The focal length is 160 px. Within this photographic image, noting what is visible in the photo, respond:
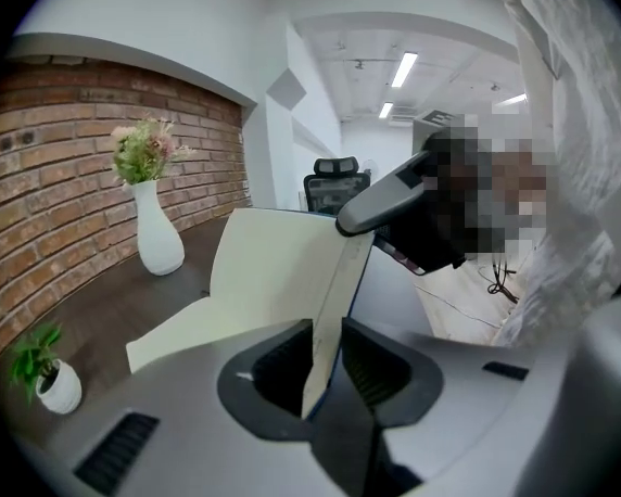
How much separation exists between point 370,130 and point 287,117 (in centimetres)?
434.1

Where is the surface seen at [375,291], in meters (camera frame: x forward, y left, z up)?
(0.226, -0.095, -0.065)

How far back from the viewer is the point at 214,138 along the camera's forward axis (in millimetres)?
687

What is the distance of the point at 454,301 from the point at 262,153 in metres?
1.794

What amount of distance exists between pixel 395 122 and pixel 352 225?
5681mm

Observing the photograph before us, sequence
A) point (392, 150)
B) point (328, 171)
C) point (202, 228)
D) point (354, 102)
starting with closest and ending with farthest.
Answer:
point (202, 228)
point (328, 171)
point (354, 102)
point (392, 150)

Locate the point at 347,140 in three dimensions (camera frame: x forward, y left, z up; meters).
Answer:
(4.259, -1.099, 3.297)

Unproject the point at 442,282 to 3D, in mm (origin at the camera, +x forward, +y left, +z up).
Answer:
(1223, -1219, -335)

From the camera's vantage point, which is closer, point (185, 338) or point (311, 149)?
point (185, 338)

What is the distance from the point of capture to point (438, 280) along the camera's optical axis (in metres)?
1.257

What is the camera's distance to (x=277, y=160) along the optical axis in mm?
986

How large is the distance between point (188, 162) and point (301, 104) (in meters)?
1.409

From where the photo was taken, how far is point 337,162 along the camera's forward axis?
1180 millimetres

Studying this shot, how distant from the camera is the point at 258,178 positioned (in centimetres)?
98.3

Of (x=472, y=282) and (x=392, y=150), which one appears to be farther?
(x=392, y=150)

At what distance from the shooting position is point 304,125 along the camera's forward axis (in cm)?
145.8

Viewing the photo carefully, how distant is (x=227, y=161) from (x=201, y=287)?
839 mm

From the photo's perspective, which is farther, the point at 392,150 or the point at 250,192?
the point at 392,150

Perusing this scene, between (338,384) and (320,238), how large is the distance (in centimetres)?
13.0

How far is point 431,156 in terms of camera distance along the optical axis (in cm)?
9.6

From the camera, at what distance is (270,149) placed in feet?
2.946

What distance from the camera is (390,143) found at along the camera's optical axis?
3920 mm

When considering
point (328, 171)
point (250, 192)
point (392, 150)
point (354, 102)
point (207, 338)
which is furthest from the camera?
point (392, 150)
